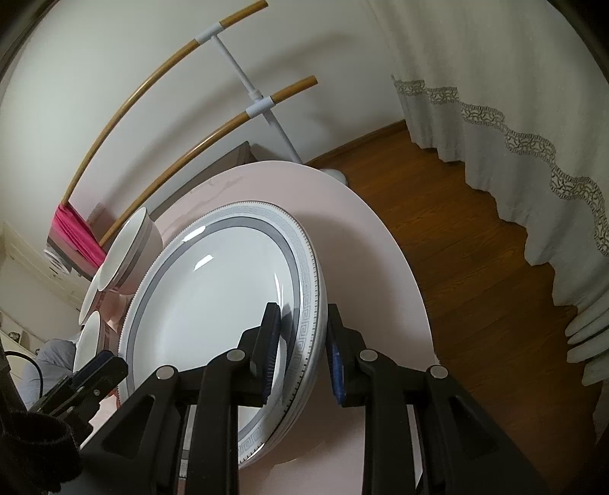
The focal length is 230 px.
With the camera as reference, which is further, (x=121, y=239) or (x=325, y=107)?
(x=325, y=107)

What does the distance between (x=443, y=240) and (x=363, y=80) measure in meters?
1.001

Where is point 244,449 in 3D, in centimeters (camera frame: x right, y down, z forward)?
(-2.3, 8.2, 6.9)

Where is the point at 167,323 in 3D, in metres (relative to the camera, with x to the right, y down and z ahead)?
(-0.116, 0.064, 0.174)

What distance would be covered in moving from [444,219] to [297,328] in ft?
3.062

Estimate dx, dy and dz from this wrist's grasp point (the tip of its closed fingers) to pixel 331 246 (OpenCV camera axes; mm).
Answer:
(20, -39, 26)

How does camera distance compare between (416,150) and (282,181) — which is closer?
(282,181)

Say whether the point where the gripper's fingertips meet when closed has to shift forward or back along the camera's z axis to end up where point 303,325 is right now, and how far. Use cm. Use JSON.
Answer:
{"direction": "back", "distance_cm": 3.3}

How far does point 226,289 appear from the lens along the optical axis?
16.2 cm

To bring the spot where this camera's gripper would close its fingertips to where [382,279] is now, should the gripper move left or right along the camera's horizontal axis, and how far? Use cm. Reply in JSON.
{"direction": "right", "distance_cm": 4.5}

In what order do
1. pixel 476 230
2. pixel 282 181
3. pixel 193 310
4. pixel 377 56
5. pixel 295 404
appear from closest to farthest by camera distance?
pixel 295 404
pixel 193 310
pixel 282 181
pixel 476 230
pixel 377 56

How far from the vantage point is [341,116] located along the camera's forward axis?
1241 mm

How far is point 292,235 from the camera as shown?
12.7 centimetres

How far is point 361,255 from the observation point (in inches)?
5.53

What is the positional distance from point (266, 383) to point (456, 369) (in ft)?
2.352

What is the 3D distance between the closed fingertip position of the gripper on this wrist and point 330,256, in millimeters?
44

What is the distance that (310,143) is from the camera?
1.362m

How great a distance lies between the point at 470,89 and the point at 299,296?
2.838ft

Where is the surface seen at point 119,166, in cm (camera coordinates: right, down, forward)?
(-123.4, -57.8, 117.7)

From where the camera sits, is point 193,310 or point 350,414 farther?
point 193,310

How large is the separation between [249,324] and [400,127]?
1571mm

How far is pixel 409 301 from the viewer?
0.111 metres

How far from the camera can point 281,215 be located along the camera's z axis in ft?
0.455

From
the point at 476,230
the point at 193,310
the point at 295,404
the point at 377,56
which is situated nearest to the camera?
the point at 295,404

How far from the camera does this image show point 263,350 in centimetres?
8.0

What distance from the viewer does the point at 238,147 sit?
1251 millimetres

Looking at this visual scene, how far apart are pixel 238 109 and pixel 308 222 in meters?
1.272
